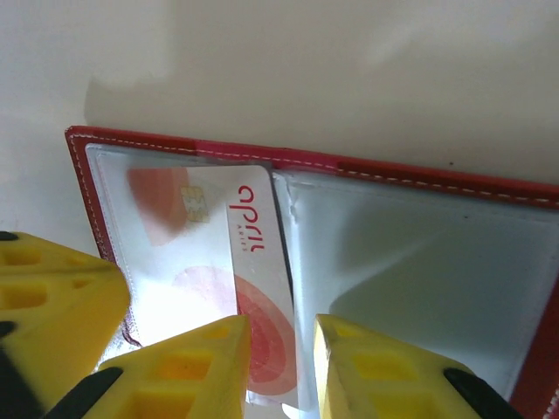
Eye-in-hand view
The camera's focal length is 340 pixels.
> Given the point at (222, 218) and the point at (553, 238), return the one farther from the camera.
point at (222, 218)
> How far are the card at (253, 227) and the point at (222, 218) from each other? Measure in inches. Just the number.
0.4
> Guess how far the card at (253, 227) is from the lens. Measure in inches. Just the number.
3.8
> For the log: distance between the point at (358, 15) and the point at (218, 343)? Measure in inches. Just the number.
2.9
> If you measured straight from the point at (276, 82) to the point at (553, 238) with a ruler, what would you get? Measure in inches. Just the number.
2.7
